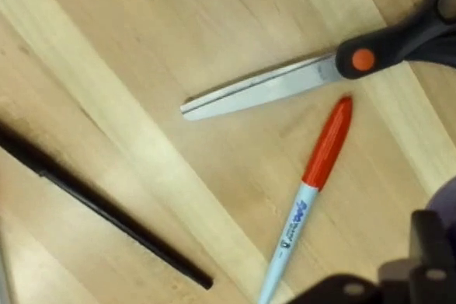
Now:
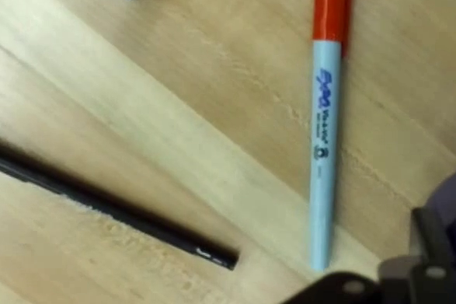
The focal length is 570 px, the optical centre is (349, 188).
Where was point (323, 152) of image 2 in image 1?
[287, 245]
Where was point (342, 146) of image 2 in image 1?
[301, 241]
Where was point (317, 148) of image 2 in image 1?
[283, 241]
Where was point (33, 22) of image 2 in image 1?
[117, 110]
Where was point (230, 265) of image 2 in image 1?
[206, 286]
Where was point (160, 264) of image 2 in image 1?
[161, 271]
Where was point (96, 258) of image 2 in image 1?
[120, 257]
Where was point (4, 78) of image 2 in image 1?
[86, 138]
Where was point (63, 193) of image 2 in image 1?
[110, 220]
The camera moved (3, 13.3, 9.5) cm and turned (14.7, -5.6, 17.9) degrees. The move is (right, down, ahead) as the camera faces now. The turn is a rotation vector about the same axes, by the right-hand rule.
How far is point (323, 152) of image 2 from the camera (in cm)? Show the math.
Match in image 1: (287, 245)
Lens distortion: small
With the camera's turn undone = (287, 245) rotated by (-14.7, 5.6, -17.9) degrees = (386, 406)
Parallax in y = 406 - 152 = 254 px
Pixels from centre = 406 - 188 = 218 px
Depth = (focal length * move down - pixels from centre * move ahead) / parallax = (570 * 13.3 - 218 * 9.5) / 254 = (7581 - 2071) / 254 = 5510 / 254 = 21.7 cm
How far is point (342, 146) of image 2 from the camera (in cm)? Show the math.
Match in image 1: (301, 241)
Lens distortion: small
With the camera's turn undone = (301, 241) rotated by (-14.7, 5.6, -17.9) degrees = (398, 397)
Parallax in y = 397 - 146 = 251 px
Pixels from centre = 397 - 188 = 209 px
Depth = (focal length * move down - pixels from centre * move ahead) / parallax = (570 * 13.3 - 209 * 9.5) / 251 = (7581 - 1985.5) / 251 = 5595.5 / 251 = 22.3 cm
